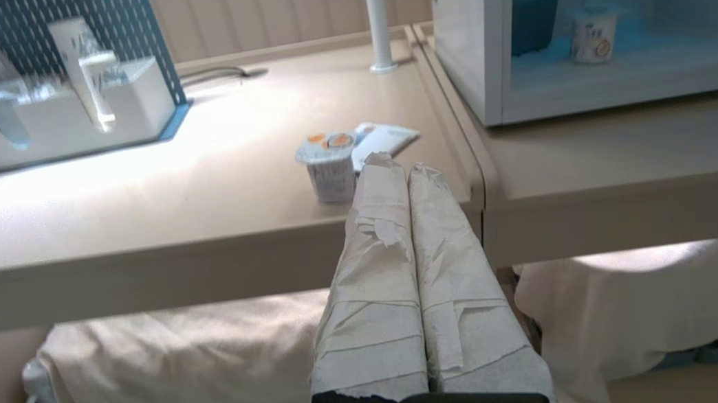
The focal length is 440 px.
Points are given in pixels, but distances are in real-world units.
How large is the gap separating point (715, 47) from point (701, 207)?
0.792 ft

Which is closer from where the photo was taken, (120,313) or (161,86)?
(120,313)

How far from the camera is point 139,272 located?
50.6 centimetres

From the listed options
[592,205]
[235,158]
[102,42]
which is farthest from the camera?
[102,42]

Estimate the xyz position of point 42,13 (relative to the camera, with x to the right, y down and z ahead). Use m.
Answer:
(-0.521, -0.310, 0.746)

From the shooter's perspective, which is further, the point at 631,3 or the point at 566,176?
the point at 631,3

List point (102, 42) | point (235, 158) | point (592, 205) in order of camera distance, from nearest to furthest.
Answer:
point (592, 205), point (235, 158), point (102, 42)

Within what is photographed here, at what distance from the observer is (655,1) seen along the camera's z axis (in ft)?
2.255

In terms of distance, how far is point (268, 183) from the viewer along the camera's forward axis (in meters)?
0.562

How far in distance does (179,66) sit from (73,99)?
38.4cm

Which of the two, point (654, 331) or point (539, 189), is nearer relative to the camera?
point (539, 189)

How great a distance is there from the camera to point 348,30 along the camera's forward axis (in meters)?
1.040

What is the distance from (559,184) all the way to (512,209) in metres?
0.056

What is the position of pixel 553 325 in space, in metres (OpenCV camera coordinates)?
(0.350, 0.225, 0.797)

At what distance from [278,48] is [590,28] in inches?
27.80

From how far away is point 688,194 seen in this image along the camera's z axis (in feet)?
1.499

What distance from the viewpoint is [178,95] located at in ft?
2.794

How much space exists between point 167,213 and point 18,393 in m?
0.574

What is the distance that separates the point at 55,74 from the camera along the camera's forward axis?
769mm

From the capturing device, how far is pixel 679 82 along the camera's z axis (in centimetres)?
54.8

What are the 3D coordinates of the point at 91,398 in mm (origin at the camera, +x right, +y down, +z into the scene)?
(-481, 355, 803)

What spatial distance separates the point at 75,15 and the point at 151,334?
0.565 meters

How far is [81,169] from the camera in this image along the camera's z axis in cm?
70.3
